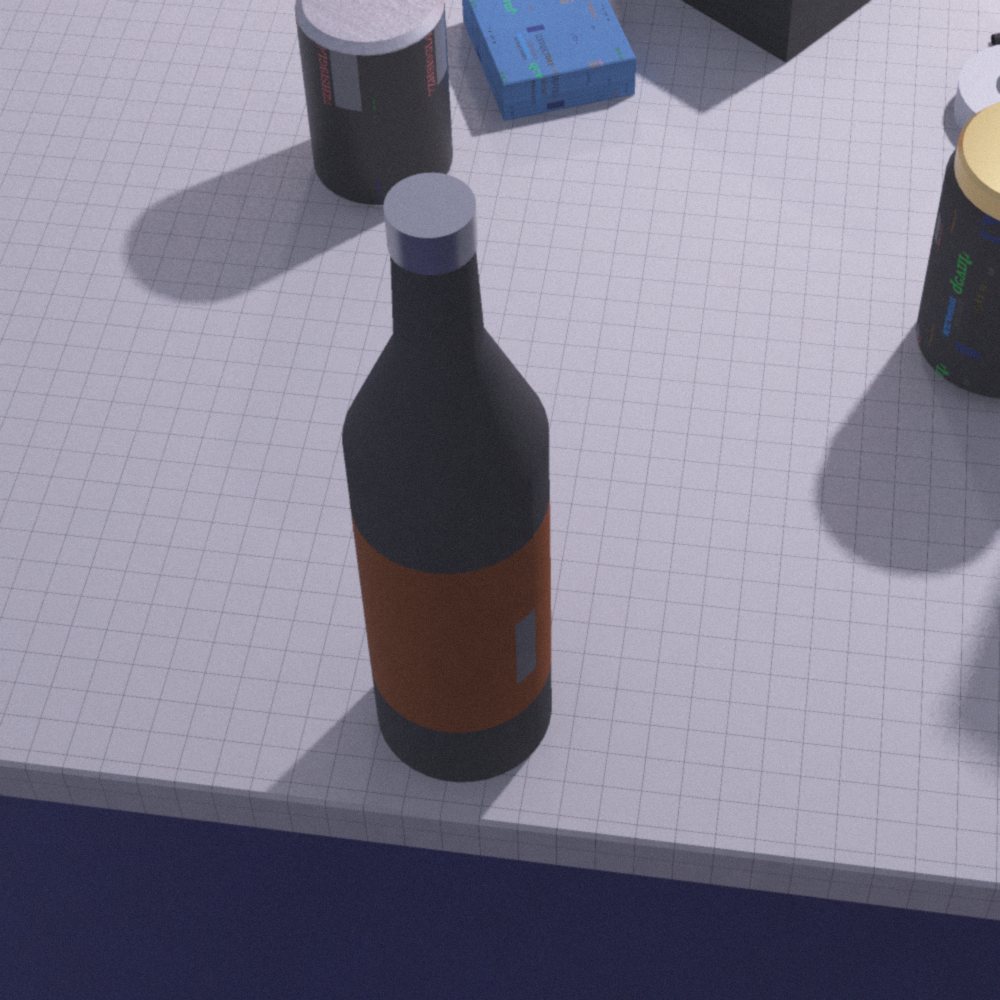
The breadth of the bottle is about 7.4 centimetres.
The straight-line distance between the can at pixel x=375, y=92 and the bottle at pixel x=450, y=508 is 36.1 centimetres.
The camera sees the bottle at a depth of 76.2 centimetres.
From the viewpoint of this photo, the can is 105.7 centimetres away.
